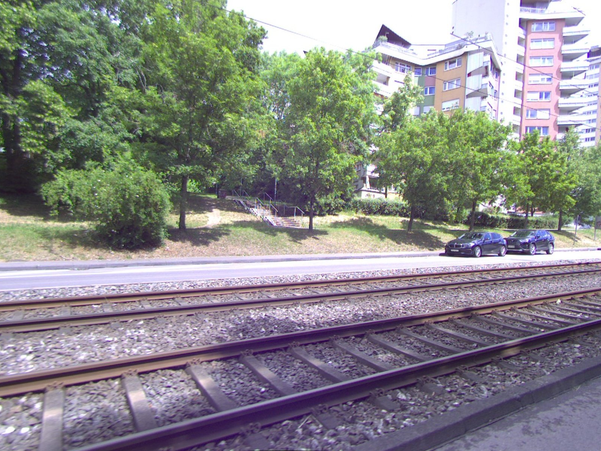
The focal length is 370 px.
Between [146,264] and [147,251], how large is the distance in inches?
85.2

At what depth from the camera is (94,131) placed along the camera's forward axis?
18614 mm

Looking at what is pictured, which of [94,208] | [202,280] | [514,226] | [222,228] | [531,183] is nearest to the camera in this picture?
[202,280]

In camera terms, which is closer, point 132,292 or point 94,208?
point 132,292

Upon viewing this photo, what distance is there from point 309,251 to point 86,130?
13531 millimetres

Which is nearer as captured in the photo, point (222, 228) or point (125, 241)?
point (125, 241)

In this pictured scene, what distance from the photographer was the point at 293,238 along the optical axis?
20097mm

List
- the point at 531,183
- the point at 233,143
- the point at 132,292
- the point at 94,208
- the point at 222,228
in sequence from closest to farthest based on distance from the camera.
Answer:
the point at 132,292 → the point at 94,208 → the point at 233,143 → the point at 222,228 → the point at 531,183

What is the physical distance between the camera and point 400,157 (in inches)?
927

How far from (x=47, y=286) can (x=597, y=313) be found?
10858 millimetres

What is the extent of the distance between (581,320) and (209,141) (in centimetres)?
1418

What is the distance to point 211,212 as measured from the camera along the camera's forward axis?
2674 centimetres

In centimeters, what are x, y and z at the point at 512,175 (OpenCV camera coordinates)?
(1728, -394, 3084)

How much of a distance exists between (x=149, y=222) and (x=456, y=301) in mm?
11894

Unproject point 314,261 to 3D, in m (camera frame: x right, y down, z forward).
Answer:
(0.57, 1.39, 15.12)

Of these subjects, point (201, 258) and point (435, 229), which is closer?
point (201, 258)

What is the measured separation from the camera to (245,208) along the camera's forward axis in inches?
1191

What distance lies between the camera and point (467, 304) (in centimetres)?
691

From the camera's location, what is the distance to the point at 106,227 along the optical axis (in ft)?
47.9

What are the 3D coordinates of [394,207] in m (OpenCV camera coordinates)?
(8.89, -1.64, 35.19)

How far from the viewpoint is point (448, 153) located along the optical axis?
76.6ft

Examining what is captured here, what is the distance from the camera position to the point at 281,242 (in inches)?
754

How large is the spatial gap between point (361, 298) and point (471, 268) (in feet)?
23.4
